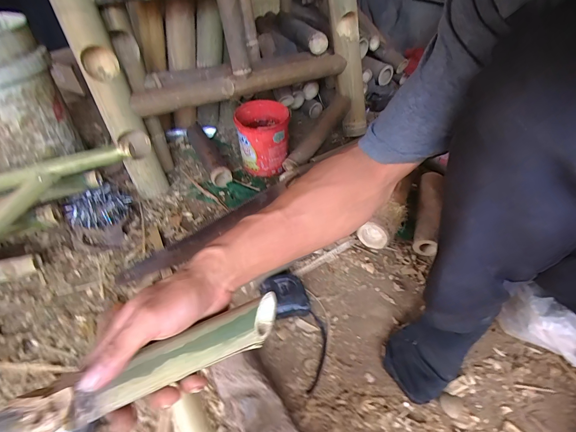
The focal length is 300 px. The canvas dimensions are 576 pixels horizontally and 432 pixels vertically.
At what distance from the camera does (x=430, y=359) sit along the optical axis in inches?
18.29

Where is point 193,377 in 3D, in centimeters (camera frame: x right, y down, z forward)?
(-7.6, 13.0, 24.4)

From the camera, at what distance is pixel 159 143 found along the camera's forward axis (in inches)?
30.71

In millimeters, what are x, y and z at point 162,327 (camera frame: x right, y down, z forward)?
(-96, 85, 231)

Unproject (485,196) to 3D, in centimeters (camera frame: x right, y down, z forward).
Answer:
(15.0, -1.5, 22.9)

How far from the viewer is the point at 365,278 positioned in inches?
23.92

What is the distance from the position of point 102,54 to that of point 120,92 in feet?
0.265

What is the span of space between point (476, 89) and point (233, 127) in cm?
91.9

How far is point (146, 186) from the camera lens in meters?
0.736

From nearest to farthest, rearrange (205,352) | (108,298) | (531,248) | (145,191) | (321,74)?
1. (205,352)
2. (531,248)
3. (108,298)
4. (145,191)
5. (321,74)

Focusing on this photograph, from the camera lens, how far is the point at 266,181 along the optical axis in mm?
809

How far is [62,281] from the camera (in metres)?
0.616

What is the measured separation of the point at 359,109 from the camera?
925mm

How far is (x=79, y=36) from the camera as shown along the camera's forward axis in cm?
59.7

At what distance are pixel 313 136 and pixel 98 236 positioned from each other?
59.0 cm

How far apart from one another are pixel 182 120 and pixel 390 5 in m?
1.039

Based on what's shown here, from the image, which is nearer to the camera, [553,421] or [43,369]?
[553,421]

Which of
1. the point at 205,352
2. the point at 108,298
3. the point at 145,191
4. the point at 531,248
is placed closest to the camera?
the point at 205,352

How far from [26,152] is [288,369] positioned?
72.1 cm

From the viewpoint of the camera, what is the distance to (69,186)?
692 millimetres

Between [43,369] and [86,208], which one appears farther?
[86,208]

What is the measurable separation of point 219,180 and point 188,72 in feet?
0.914
